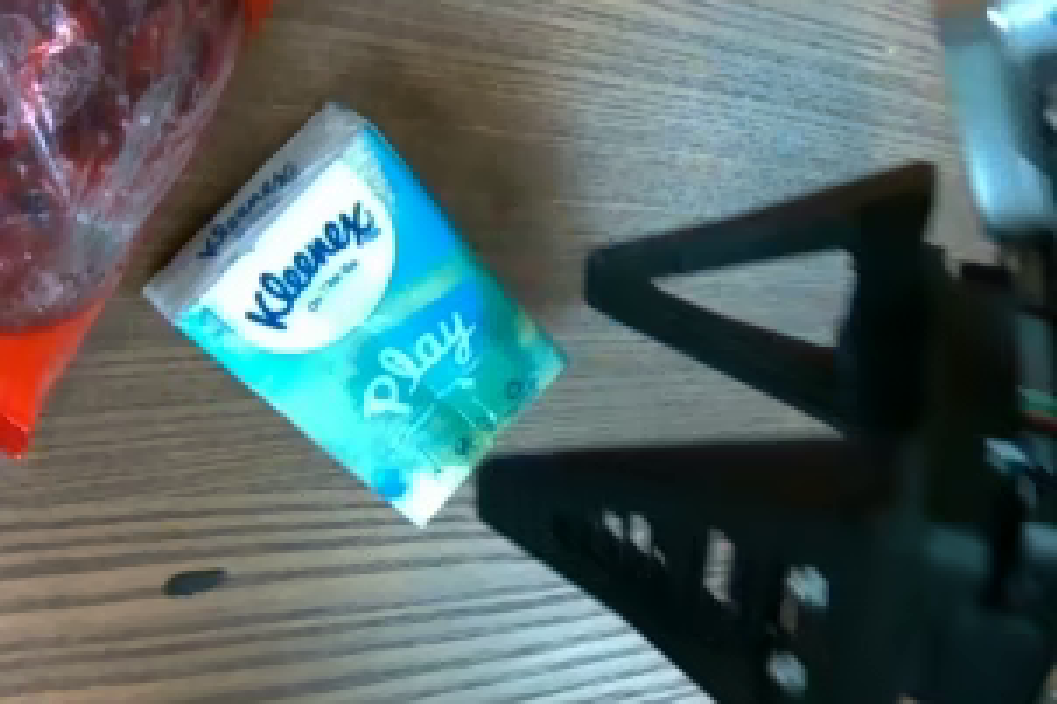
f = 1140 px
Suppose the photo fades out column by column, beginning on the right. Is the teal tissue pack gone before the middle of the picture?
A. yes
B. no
B

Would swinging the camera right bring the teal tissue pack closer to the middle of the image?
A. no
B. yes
A

